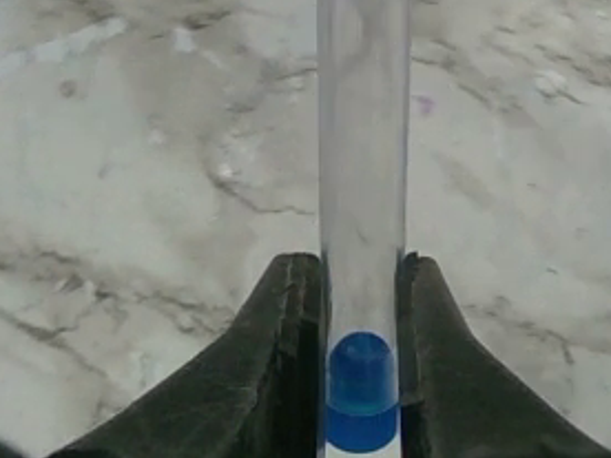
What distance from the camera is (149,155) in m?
0.274

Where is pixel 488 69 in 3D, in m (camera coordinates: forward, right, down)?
(0.238, 0.046, -0.040)

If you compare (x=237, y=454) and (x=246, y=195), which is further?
(x=246, y=195)

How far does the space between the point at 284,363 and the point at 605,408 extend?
0.528 ft

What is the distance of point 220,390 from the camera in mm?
93

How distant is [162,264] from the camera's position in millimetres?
277

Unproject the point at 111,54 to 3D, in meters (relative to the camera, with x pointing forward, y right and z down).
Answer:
(0.275, -0.054, -0.050)

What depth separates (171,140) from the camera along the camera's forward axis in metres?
0.271

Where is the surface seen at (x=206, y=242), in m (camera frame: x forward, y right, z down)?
(0.271, -0.027, 0.003)

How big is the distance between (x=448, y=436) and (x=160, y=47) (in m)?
0.209

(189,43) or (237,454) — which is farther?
(189,43)

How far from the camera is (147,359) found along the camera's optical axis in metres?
0.283

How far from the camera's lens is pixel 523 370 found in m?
0.244

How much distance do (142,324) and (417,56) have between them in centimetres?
11.0

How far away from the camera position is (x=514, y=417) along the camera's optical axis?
0.083 metres

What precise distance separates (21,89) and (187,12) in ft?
0.189

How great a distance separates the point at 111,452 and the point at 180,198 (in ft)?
0.651

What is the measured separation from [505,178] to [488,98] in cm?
2.1

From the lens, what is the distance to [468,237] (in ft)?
0.805

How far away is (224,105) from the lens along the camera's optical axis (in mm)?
264
